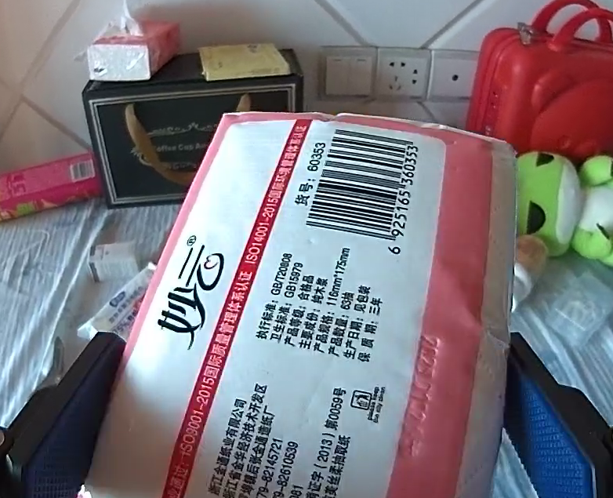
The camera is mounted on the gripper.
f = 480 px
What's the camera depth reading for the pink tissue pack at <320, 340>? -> 3.8 inches
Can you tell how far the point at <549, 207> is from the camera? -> 21.4 inches
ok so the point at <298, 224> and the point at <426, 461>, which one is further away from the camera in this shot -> the point at <298, 224>
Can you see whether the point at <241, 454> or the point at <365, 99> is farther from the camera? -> the point at <365, 99>
